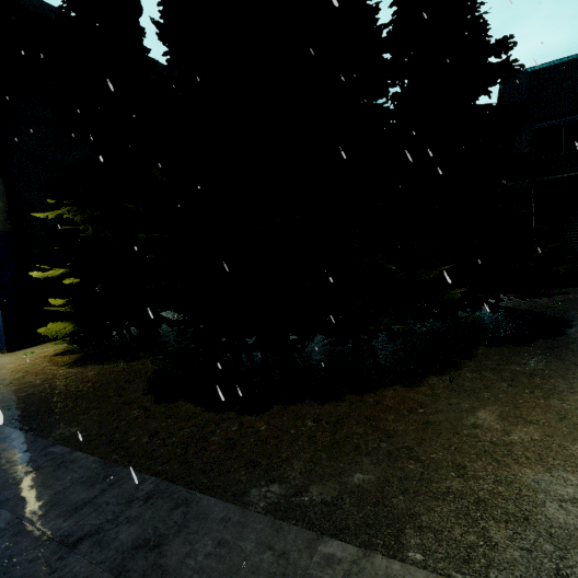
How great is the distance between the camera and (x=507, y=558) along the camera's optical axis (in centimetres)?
351

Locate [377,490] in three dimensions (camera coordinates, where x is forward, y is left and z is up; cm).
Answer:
(454, -109, -253)

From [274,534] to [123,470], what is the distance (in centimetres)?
267

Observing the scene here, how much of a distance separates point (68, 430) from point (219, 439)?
10.9 ft

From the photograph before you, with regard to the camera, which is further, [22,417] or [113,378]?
[113,378]

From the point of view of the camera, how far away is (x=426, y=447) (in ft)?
17.7

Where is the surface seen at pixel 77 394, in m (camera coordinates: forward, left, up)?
(8.79, 5.48, -2.71)

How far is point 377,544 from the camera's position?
375 centimetres

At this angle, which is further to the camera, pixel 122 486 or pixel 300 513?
pixel 122 486

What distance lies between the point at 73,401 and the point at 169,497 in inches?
214

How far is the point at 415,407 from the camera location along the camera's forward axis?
6632mm

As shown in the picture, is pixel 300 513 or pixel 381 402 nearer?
pixel 300 513

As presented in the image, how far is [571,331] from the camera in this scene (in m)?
10.4

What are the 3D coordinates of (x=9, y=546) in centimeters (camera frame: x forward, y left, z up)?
(383, 315, -289)

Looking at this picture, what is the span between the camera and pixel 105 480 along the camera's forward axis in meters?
4.91

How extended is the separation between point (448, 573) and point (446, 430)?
262cm

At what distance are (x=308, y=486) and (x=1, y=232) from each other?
1668 centimetres

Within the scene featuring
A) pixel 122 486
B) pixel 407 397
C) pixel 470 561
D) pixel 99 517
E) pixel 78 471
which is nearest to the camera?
pixel 470 561

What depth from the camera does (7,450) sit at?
5.96 metres

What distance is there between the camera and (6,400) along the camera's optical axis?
8.85 metres

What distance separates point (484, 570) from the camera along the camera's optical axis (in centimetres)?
340

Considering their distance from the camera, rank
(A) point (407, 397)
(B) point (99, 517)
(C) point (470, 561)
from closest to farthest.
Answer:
(C) point (470, 561) → (B) point (99, 517) → (A) point (407, 397)

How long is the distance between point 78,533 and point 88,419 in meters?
3.79
